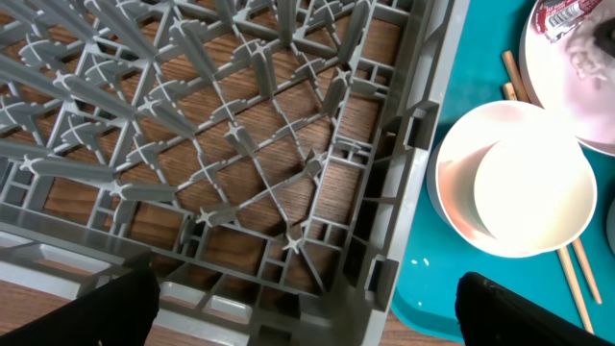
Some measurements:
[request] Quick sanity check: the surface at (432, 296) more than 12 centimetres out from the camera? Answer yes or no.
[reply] yes
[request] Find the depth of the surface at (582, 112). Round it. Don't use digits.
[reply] twenty-eight centimetres
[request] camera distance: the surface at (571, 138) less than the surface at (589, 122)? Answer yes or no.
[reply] yes
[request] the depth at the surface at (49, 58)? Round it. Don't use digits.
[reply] twenty-five centimetres
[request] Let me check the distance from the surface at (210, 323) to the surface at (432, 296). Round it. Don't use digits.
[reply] nineteen centimetres
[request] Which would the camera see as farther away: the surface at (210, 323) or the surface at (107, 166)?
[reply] the surface at (107, 166)
